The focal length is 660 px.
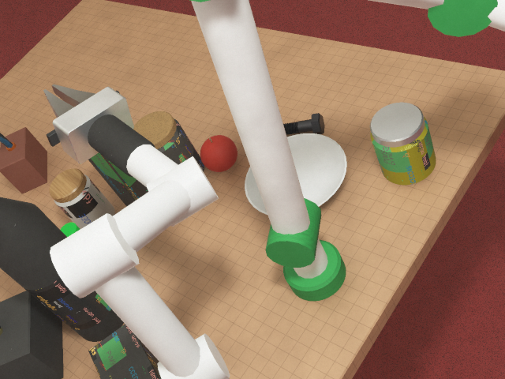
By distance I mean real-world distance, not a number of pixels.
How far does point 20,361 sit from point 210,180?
0.408 m

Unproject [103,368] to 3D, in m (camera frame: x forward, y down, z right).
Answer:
(0.860, 0.233, -0.193)

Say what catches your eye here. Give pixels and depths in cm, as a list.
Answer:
- bolt (306,125): 108.1 cm

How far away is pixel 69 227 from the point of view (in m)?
0.989

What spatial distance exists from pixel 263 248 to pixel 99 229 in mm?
457

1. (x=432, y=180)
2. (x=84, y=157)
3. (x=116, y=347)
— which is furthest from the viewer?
(x=432, y=180)

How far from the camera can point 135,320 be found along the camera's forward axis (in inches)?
23.67

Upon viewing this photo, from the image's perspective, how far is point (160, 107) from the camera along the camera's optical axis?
1292mm

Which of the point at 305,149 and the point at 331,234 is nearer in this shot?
the point at 331,234

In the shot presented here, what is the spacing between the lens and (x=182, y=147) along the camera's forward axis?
1.067 m

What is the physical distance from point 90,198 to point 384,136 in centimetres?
48.8

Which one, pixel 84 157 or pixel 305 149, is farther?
pixel 305 149

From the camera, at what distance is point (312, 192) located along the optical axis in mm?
1013

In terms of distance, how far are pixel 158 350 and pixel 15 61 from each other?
2.749 m

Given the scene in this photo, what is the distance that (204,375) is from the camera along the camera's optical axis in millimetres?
661

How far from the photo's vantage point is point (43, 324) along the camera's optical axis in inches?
38.41

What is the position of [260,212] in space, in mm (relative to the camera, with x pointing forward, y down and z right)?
(1030, 36, 13)

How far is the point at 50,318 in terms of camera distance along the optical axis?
1004 mm
